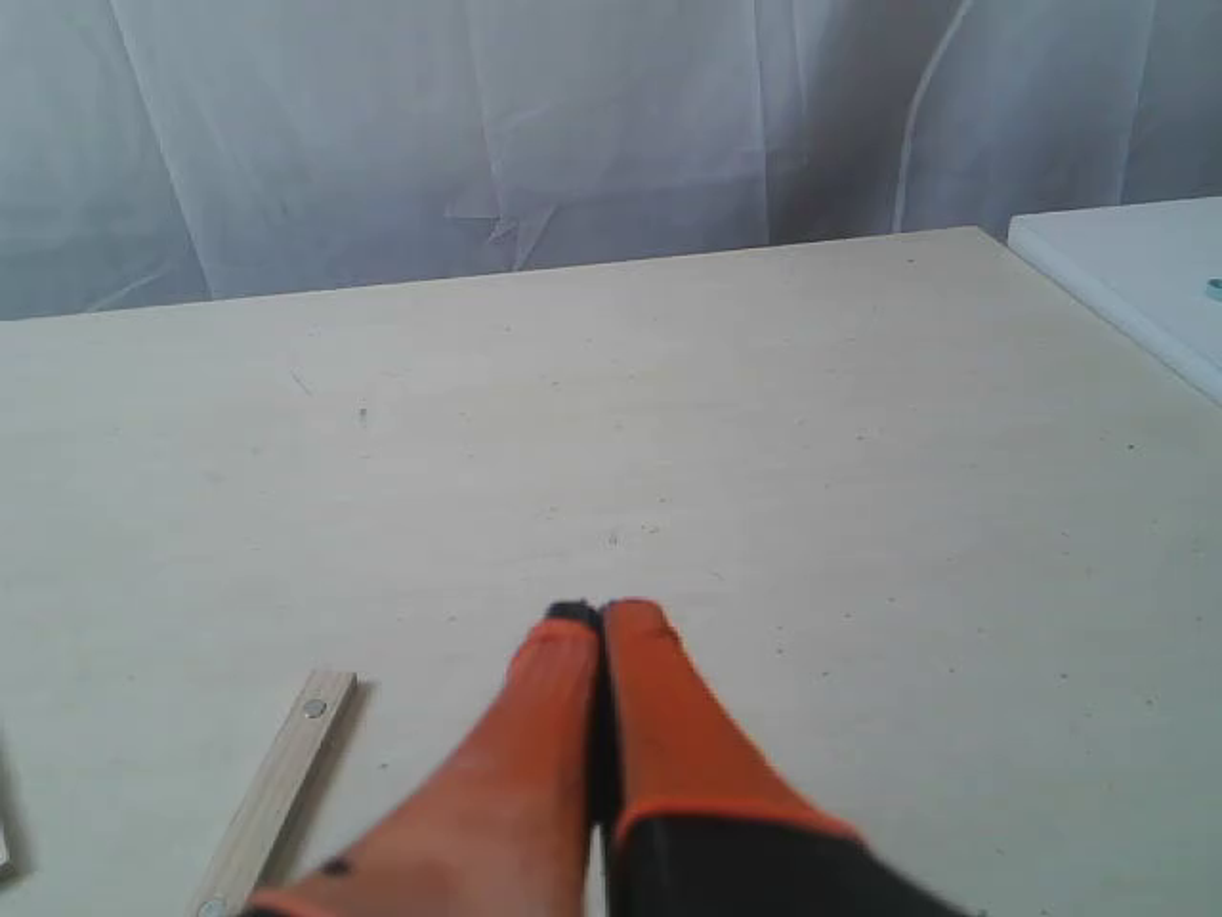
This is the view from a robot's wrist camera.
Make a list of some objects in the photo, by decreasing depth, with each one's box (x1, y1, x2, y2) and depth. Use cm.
white board: [1008, 197, 1222, 403], 58.6 cm
wooden stick: [187, 671, 357, 917], 30.2 cm

